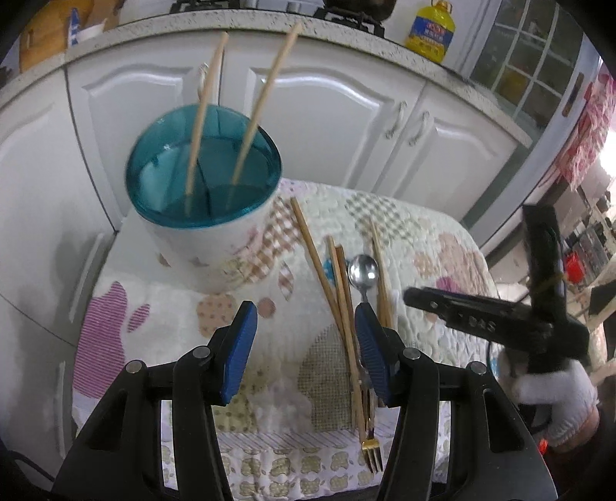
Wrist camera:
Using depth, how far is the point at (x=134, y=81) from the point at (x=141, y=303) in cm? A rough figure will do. 50 centimeters
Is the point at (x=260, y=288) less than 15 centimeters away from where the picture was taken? no
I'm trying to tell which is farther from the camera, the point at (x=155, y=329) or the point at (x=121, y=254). the point at (x=121, y=254)
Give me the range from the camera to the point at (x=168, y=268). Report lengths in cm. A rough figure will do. 22 centimeters
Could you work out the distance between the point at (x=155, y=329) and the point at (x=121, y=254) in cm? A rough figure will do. 11 centimeters
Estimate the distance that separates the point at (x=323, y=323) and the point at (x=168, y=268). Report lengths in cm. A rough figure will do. 17 centimeters
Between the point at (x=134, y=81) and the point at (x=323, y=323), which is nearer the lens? the point at (x=323, y=323)
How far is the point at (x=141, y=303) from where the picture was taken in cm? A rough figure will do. 19 centimeters
